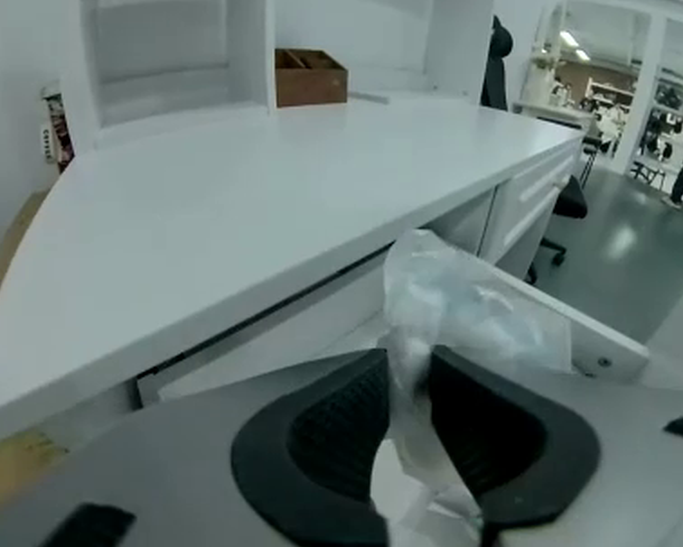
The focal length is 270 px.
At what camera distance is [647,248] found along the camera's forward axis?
1.186 meters

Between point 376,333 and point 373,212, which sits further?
point 376,333

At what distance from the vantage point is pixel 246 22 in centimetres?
34.4

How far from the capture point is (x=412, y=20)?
628 mm

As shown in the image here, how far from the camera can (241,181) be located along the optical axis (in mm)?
180

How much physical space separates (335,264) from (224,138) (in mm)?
234

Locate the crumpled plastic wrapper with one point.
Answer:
(472, 307)

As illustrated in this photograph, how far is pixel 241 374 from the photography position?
0.243 m

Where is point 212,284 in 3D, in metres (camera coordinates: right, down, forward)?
(-0.051, 0.005, 0.108)

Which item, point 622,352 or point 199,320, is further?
point 622,352

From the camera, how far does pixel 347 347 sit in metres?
0.309

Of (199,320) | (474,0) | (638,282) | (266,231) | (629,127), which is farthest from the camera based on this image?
(629,127)

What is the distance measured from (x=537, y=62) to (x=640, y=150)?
357.0 centimetres

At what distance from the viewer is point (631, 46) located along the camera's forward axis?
166.7 cm

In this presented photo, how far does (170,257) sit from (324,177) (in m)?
0.107

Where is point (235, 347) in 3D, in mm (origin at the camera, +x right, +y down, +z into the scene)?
(-87, 61, 228)

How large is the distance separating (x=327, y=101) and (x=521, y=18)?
151.0 cm

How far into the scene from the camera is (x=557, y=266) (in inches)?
45.18
